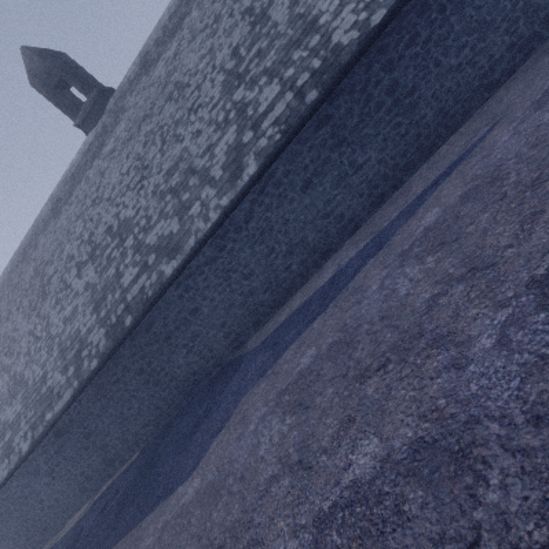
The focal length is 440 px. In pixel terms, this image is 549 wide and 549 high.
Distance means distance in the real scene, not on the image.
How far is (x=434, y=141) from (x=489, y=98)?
1.35 metres

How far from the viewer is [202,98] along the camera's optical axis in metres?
13.0

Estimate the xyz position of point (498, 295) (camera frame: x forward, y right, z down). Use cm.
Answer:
(501, 241, 22)

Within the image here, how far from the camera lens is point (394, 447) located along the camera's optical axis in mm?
4634

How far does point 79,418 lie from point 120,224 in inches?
261

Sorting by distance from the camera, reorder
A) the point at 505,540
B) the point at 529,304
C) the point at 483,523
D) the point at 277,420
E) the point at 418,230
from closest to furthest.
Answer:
the point at 505,540 → the point at 483,523 → the point at 529,304 → the point at 277,420 → the point at 418,230

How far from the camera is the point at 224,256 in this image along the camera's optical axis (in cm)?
1180

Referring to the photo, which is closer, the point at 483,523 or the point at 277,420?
the point at 483,523

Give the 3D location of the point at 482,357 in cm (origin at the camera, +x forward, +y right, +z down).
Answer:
(454, 203, 81)

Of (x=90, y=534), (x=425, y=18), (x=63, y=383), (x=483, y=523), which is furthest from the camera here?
(x=63, y=383)

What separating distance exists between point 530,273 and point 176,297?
9.32 m

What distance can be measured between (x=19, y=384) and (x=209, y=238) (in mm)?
10638

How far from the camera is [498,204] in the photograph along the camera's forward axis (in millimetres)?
6419

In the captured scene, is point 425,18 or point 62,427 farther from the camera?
point 62,427

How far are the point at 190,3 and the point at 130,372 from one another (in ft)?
41.4

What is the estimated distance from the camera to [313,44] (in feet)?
34.6

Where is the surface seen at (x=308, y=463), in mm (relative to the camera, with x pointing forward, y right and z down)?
(5698, 415, 2409)

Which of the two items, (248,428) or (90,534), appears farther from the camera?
(90,534)

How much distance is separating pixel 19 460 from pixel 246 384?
10.5m

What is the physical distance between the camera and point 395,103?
33.4ft

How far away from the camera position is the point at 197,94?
43.6 feet

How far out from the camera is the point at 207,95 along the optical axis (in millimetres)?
12932

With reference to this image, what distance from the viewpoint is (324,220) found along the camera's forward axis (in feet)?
36.9
